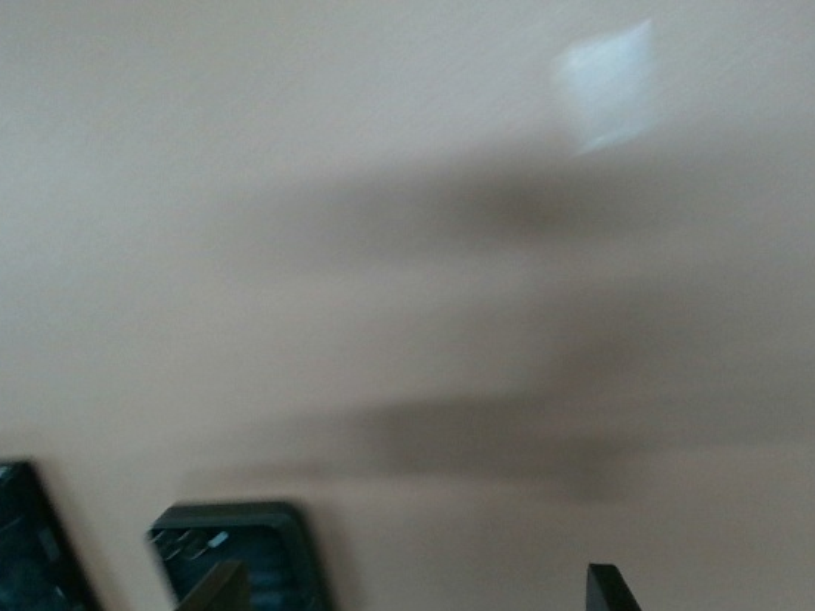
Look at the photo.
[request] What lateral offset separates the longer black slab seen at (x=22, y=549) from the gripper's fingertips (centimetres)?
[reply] Left 20.0 centimetres.
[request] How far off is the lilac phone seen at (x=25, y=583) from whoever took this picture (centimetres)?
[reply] ~28.4 centimetres.
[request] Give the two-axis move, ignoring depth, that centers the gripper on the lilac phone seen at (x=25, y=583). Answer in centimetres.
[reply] Left 20.5 centimetres; down 6.0 centimetres.
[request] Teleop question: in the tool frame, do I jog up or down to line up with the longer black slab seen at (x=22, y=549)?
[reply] Down.
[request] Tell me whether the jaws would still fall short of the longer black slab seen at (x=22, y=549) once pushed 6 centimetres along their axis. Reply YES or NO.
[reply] YES.
